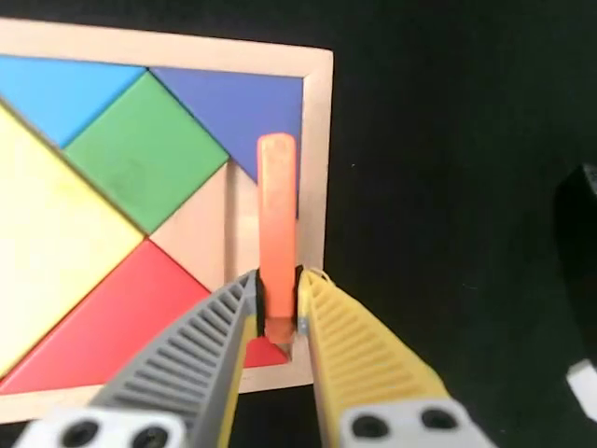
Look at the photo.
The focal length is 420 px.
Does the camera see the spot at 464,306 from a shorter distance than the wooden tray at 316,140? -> no
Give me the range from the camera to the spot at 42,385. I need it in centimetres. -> 14.0 cm from the camera.
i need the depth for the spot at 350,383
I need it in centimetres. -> The camera is 8.6 cm from the spot at 350,383.
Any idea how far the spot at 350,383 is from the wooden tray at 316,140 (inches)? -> Close to 3.5 in.
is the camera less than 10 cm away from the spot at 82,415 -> yes
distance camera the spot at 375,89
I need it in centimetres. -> I'd estimate 15.8 cm.
